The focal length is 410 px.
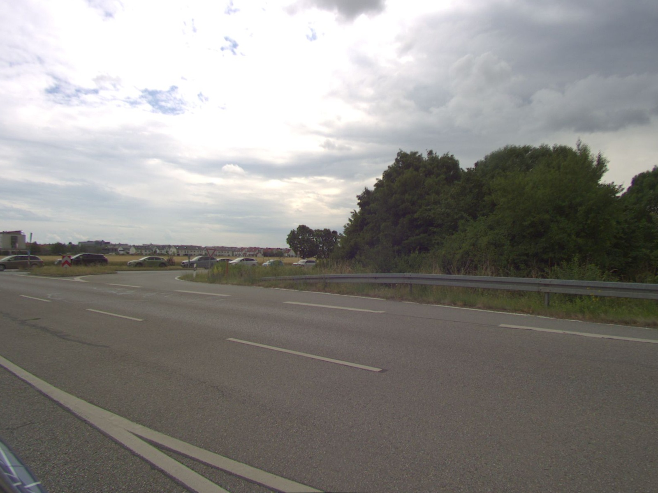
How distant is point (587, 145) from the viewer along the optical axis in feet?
47.0

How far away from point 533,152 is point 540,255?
661 inches

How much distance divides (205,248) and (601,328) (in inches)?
1226

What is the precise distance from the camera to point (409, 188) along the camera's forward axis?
2730cm

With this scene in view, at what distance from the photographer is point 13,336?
737cm

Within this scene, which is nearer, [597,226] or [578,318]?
[578,318]

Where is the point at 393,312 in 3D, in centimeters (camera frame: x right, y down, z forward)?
(152, 153, 972)

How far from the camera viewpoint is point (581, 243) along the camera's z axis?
47.5 ft

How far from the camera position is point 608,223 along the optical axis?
14676 millimetres

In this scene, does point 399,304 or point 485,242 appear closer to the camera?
point 399,304

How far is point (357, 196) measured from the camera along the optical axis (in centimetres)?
3187

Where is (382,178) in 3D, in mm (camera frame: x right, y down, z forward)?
(4122, -5095, 31432)

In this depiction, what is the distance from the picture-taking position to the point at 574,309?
9.15m

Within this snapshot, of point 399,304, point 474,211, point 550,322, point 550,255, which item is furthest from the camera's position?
point 474,211

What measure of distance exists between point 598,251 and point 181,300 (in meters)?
15.0

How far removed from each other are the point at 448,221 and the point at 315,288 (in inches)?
296

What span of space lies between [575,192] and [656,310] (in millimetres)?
7677

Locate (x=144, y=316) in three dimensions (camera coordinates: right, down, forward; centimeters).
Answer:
(-431, 159, 952)

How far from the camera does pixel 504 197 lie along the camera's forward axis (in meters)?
16.1

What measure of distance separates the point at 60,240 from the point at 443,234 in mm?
24106

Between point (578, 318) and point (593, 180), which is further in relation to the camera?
point (593, 180)

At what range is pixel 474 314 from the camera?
9.50 meters

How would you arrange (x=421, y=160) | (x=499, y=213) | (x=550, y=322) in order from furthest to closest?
(x=421, y=160) → (x=499, y=213) → (x=550, y=322)
